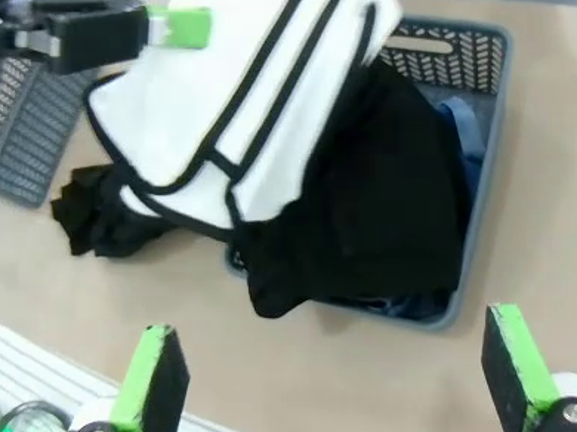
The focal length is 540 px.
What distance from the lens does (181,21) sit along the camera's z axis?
0.296 m

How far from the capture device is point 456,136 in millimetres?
491

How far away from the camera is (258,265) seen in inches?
17.24

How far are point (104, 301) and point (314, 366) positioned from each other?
31.3 centimetres

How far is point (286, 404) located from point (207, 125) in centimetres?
36.9

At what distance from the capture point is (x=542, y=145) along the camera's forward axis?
551 mm

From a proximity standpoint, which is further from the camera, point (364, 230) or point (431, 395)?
point (431, 395)

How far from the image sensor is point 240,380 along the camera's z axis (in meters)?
0.603

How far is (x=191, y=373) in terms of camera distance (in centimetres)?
62.7

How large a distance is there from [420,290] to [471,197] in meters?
0.142

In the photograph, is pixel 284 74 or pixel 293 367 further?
pixel 293 367

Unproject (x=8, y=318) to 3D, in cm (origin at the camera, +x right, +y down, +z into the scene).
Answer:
(-45.0, 16.5, 77.3)

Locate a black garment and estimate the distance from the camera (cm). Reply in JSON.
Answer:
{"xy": [92, 215], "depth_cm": 71.9}

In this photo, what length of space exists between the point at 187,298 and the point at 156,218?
0.106 m

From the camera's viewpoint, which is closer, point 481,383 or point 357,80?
point 357,80

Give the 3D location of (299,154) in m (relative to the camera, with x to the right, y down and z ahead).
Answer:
(0.006, -0.037, 0.325)

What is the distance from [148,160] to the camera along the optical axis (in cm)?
34.6

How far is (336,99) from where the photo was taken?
1.023 ft
